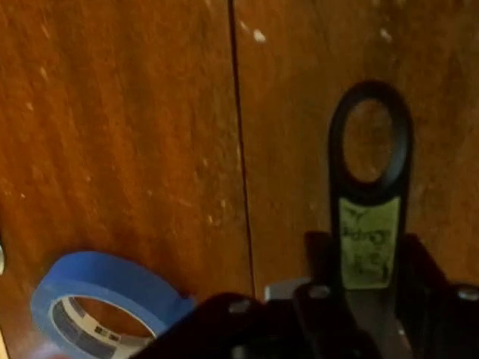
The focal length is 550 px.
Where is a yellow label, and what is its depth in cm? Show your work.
Position in the image: (370, 222)
Endpoints: (340, 243), (395, 243)
Size in pixels = 395 - 340 = 55 px
Actual size ≈ 1.5 cm
Depth = focal length * actual size / size in pixels = 550 * 1.5 / 55 = 15.0 cm
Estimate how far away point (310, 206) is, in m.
0.28
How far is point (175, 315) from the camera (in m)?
0.35
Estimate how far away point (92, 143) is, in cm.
28.9
